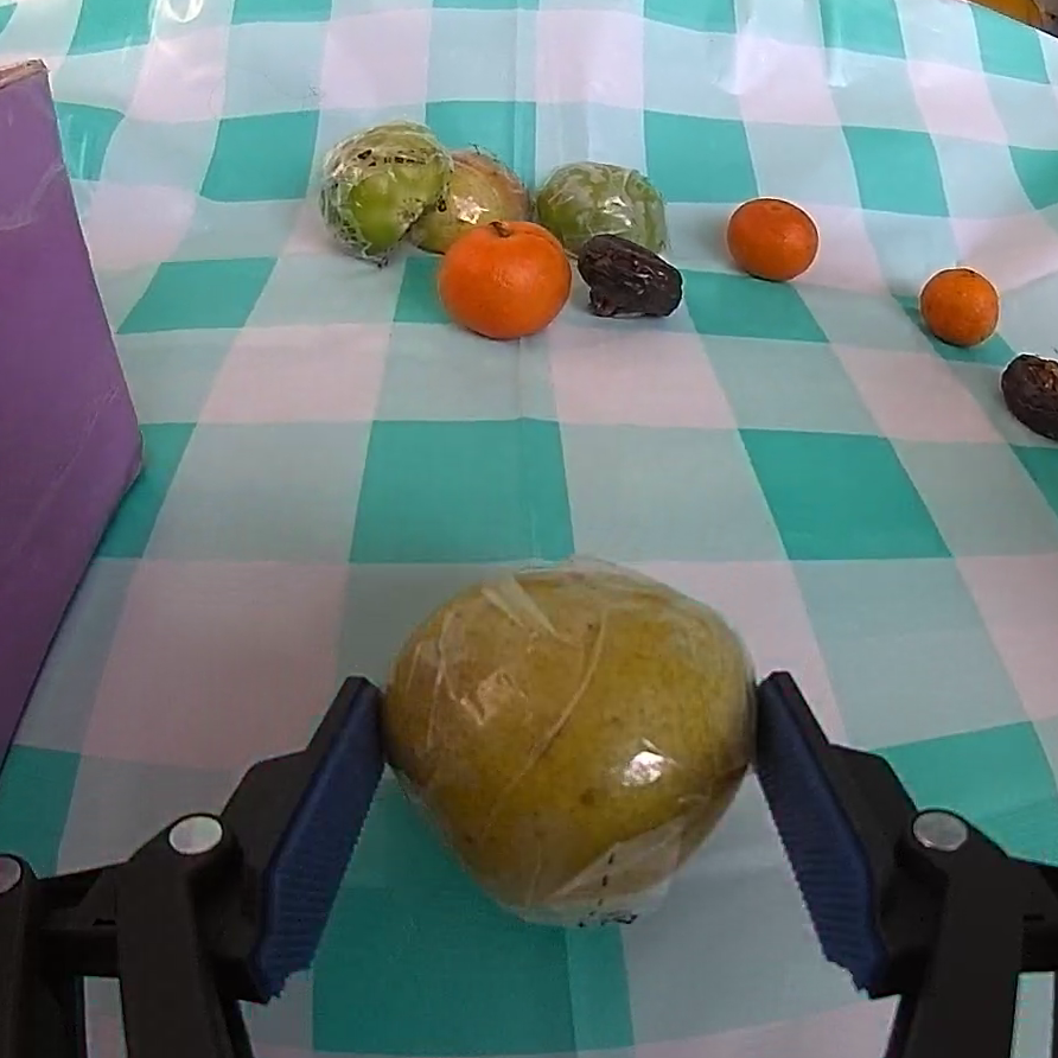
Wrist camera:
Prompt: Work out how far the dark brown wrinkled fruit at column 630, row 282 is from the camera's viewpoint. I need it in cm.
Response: Approximately 25.5 cm.

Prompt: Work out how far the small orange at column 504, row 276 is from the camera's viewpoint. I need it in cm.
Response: Approximately 23.4 cm.

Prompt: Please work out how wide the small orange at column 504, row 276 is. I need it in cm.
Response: I'd put it at 4.6 cm.

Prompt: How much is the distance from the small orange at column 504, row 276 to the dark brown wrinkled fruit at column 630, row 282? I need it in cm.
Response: My estimate is 4.9 cm.

